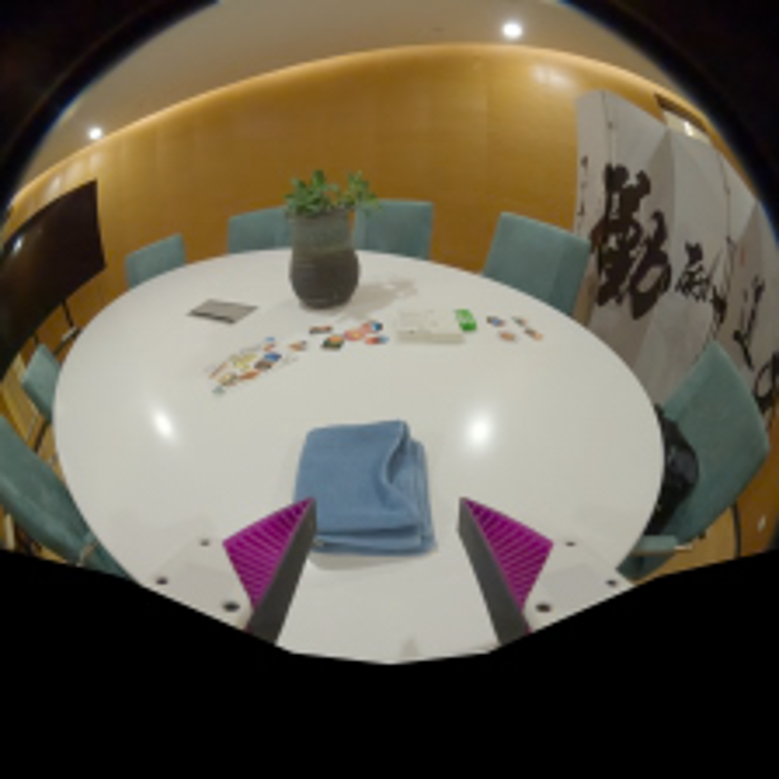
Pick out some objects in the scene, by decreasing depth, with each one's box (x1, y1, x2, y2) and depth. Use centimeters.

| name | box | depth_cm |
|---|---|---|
| teal chair | [230, 209, 292, 254] | 163.1 |
| teal chair | [355, 202, 435, 261] | 156.0 |
| teal chair | [483, 212, 591, 316] | 114.6 |
| gray notebook | [191, 299, 257, 323] | 88.3 |
| dark plant pot | [289, 209, 358, 310] | 73.1 |
| colorful sticker | [323, 334, 344, 351] | 70.6 |
| green plant | [285, 170, 379, 216] | 61.3 |
| folded blue towel | [296, 421, 435, 556] | 38.0 |

